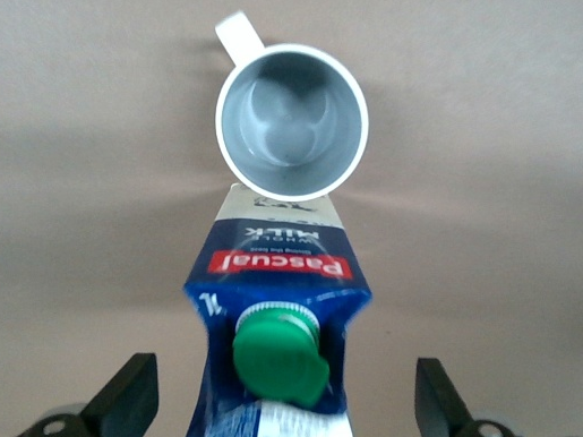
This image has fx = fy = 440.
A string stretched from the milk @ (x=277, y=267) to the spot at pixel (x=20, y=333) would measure 30 cm.
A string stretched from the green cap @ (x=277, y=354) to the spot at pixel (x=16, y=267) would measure 29 cm.
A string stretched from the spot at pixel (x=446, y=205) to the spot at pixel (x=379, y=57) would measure 13 cm.
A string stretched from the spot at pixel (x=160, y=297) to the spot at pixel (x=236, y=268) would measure 21 cm.
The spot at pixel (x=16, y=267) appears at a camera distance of 35 cm.
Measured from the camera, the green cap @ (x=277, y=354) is 16 cm away.
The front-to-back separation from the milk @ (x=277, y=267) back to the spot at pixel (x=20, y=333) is 19 cm.
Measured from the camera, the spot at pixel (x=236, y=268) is 18 cm away.
